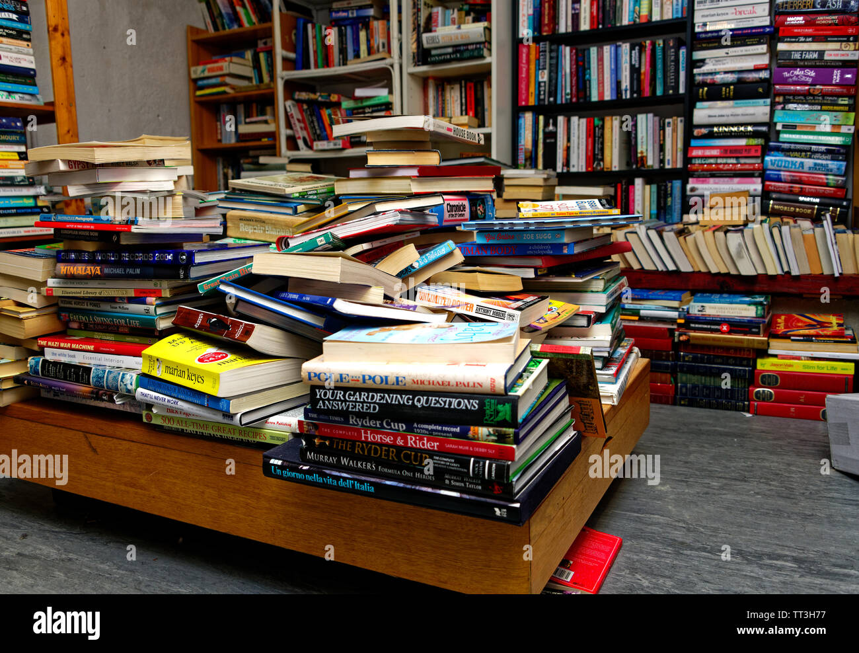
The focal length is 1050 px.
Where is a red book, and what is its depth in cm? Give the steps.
Position in the image: (92, 345)
Edges: (36, 340), (148, 346)
Span in pixels = √((148 − 36)² + (346 − 340)²) = 112 px
True span ≈ 20.2 cm
Distance from the camera = focal length × true span ÷ span in pixels = 1050 × 20.2 ÷ 112 = 189.4 cm
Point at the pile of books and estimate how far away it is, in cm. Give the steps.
Position in the image: (119, 263)
Edges: (77, 400), (154, 137)
Span in pixels = √((154 − 77)² + (400 − 137)²) = 274 px
True span ≈ 50.3 cm
Distance from the camera = focal length × true span ÷ span in pixels = 1050 × 50.3 ÷ 274 = 192.8 cm
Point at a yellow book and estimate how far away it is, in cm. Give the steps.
Position in the image: (217, 366)
Edges: (143, 355), (299, 377)
Span in pixels = √((299 − 143)² + (377 − 355)²) = 158 px
True span ≈ 25.5 cm
Distance from the camera = focal length × true span ÷ span in pixels = 1050 × 25.5 ÷ 158 = 169.5 cm
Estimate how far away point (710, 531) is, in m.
2.064
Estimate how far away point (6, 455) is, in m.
2.017
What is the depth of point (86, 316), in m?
1.941
